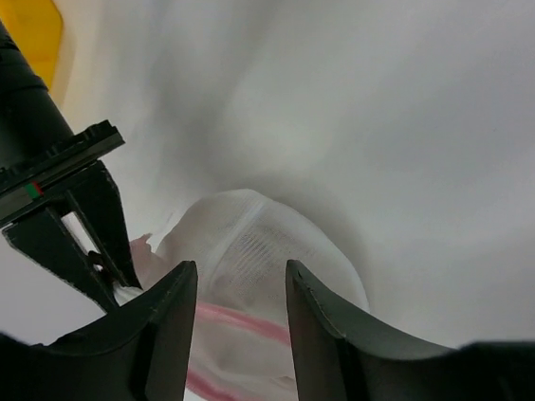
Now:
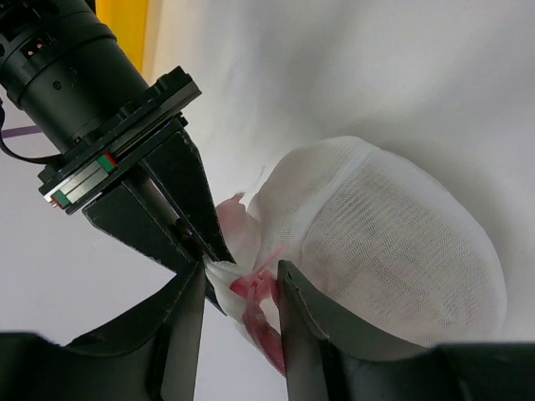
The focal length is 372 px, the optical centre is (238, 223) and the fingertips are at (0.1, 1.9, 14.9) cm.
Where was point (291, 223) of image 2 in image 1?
[200, 261]
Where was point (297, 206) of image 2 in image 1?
[205, 246]
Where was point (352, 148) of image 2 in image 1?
[251, 199]
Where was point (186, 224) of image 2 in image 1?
[101, 252]
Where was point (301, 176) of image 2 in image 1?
[208, 221]
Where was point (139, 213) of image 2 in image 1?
[59, 238]
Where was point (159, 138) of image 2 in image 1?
[85, 175]
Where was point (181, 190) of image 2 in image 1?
[100, 220]
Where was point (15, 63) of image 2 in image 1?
out of view
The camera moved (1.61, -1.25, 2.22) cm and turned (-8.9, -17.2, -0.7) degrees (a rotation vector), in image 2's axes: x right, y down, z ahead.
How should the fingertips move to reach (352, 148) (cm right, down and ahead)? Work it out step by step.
In image 1: (251, 199)
Lens distortion: small
Corrected for the turn = (251, 199) rotated by (8.9, 17.2, 0.7) degrees = (370, 137)
Parallax in x = 370 - 352 = 18 px
Pixels from centre = 370 - 238 = 132 px
Depth = (focal length · move right - pixels from centre · move ahead) / parallax = (372 · 1.61 - 132 · 2.22) / 18 = (598.92 - 293.04) / 18 = 305.88 / 18 = 17.0 cm
Right of the camera = (x - centre x) · depth / focal length = (352 - 238) · 17.0 / 372 = 5.2 cm
Down from the camera = (y - centre y) · depth / focal length = (148 - 223) · 17.0 / 372 = -3.4 cm
Offset = (right, down, depth) - fingertips = (5.2, -3.4, 17.0) - (0.1, 1.9, 14.9) = (5.1, -5.3, 2.1) cm
Would the fingertips close on that exact spot? no
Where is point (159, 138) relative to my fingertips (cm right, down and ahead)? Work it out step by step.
In image 1: (85, 175)
Lens distortion: small
Corrected for the turn = (85, 175) rotated by (8.9, 17.2, 0.7) degrees = (203, 119)
Parallax in x = 203 - 159 = 44 px
Pixels from centre = 203 - 238 = -35 px
Depth = (focal length · move right - pixels from centre · move ahead) / parallax = (372 · 1.61 - (-35) · 2.22) / 44 = (598.92 - (-77.7)) / 44 = 676.62 / 44 = 15.4 cm
Right of the camera = (x - centre x) · depth / focal length = (159 - 238) · 15.4 / 372 = -3.3 cm
Down from the camera = (y - centre y) · depth / focal length = (138 - 223) · 15.4 / 372 = -3.5 cm
Offset = (right, down, depth) - fingertips = (-3.3, -3.5, 15.4) - (0.1, 1.9, 14.9) = (-3.4, -5.4, 0.5) cm
Would the fingertips close on that exact spot? no
